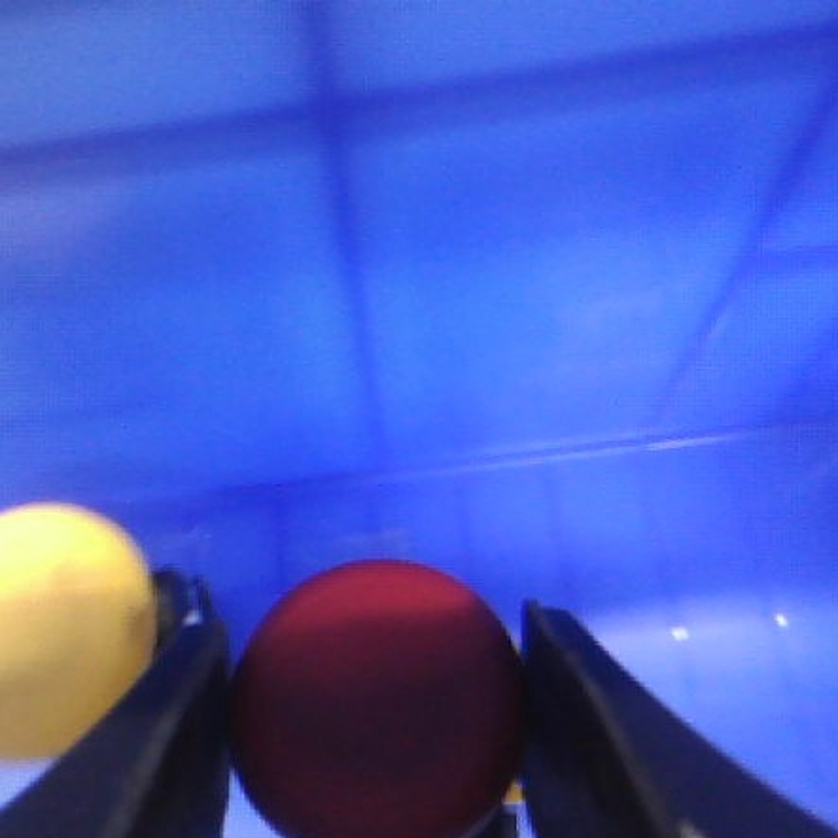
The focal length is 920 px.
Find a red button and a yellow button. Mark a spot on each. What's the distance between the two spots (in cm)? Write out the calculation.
Red button: pixel (379, 708), depth ≈ 10.7 cm
Yellow button: pixel (21, 628), depth ≈ 13.5 cm
Offset in the image plane ≈ 5.2 cm
Depth offset = 13.5 − 10.7 = 2.8 cm
Straight-line distance = √(offset in the image plane² + depth offset²) = √(5.2² + 2.8²) = 5.9 cm
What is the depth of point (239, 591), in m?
0.194
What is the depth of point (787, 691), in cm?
18.1
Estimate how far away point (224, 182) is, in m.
0.120
